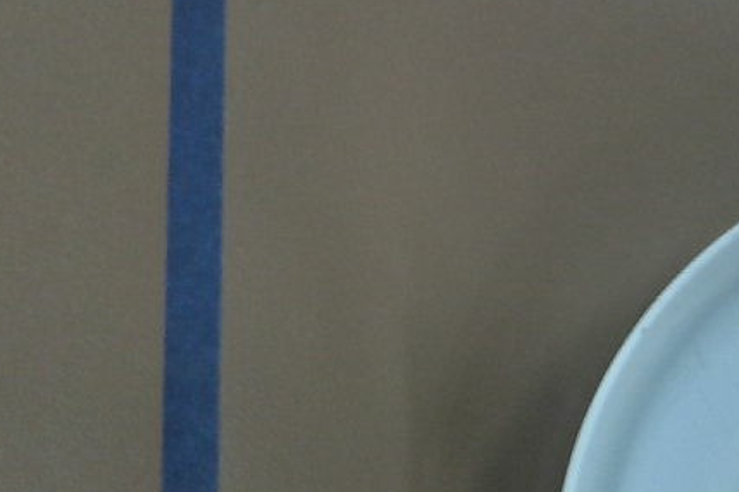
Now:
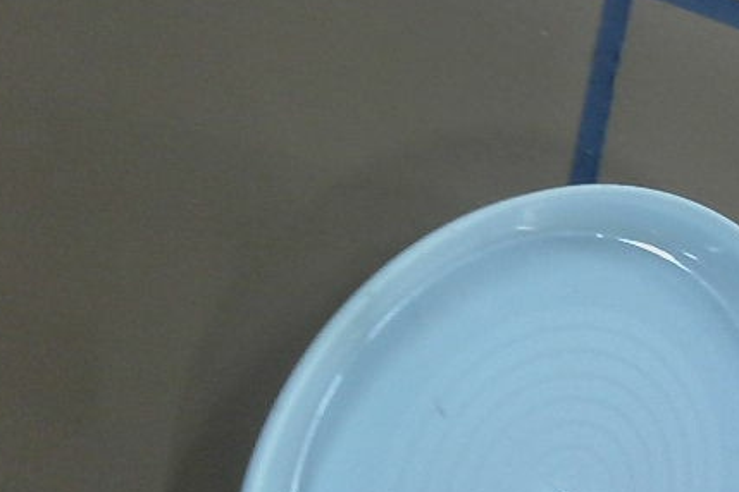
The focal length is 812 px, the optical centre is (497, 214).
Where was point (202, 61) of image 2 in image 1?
out of view
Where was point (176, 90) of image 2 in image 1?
out of view
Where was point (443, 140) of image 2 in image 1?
out of view
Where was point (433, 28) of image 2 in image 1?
out of view
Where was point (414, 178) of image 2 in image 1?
out of view
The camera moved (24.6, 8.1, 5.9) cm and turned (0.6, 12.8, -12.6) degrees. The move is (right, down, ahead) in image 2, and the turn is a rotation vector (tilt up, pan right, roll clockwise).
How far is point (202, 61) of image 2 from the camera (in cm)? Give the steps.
Match in image 1: out of view, so can't triangulate
Estimated depth ≈ 20.4 cm
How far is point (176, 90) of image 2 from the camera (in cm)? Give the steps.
Match in image 1: out of view, so can't triangulate
Estimated depth ≈ 20.2 cm
